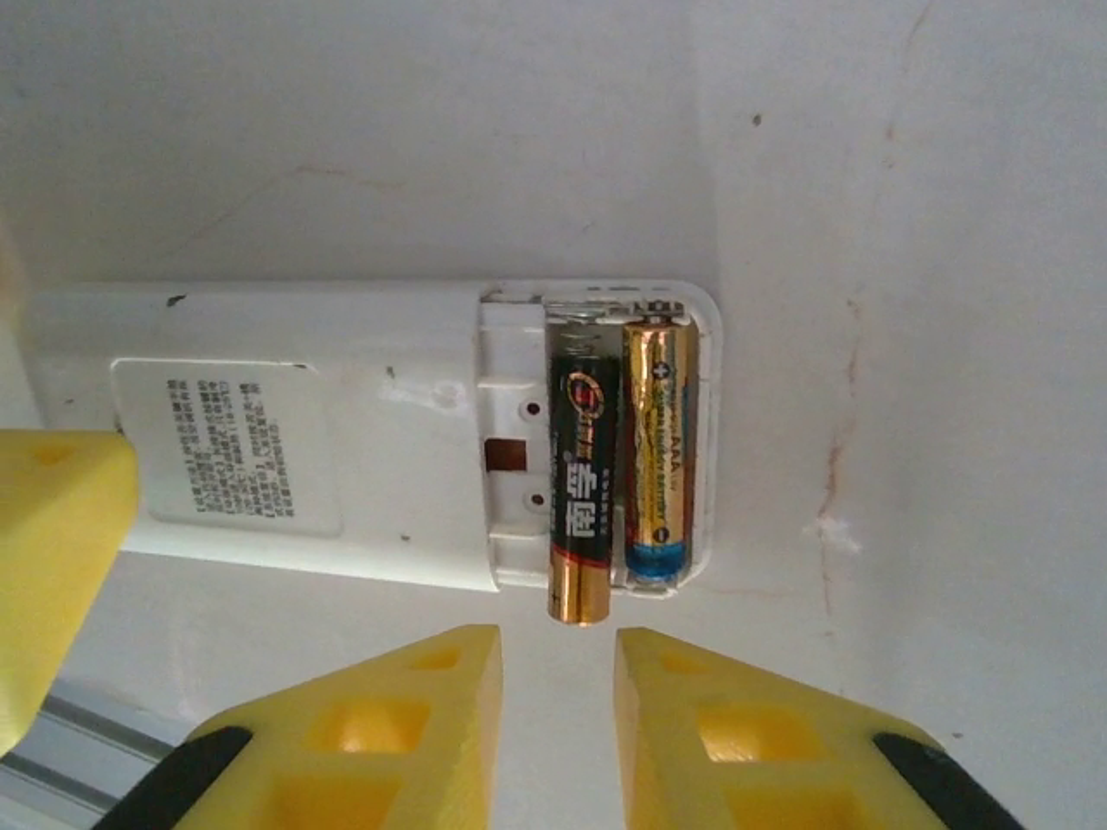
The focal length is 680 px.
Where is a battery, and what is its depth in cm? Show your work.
Position in the image: (582, 372)
Opposite edges: (583, 625), (585, 334)
Apparent size = sqrt((585 - 583)^2 + (625 - 334)^2) = 291 px
Actual size ≈ 4.7 cm
Depth = focal length * actual size / apparent size = 680 * 4.7 / 291 = 11.0 cm
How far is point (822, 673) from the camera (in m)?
0.123
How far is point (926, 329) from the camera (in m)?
0.100
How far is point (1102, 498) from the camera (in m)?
0.102
